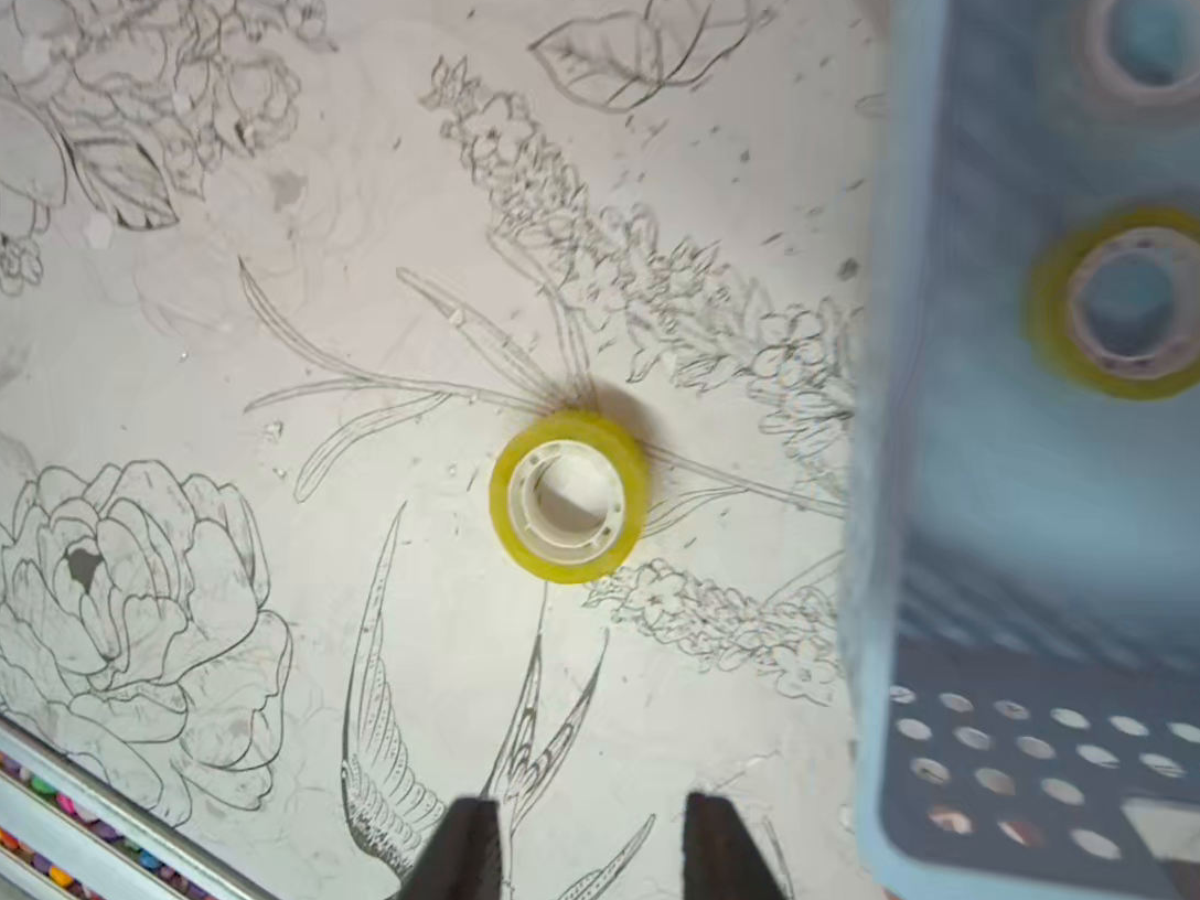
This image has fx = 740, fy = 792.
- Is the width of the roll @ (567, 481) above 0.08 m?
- Nope.
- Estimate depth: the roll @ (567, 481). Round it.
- 0.24 m.
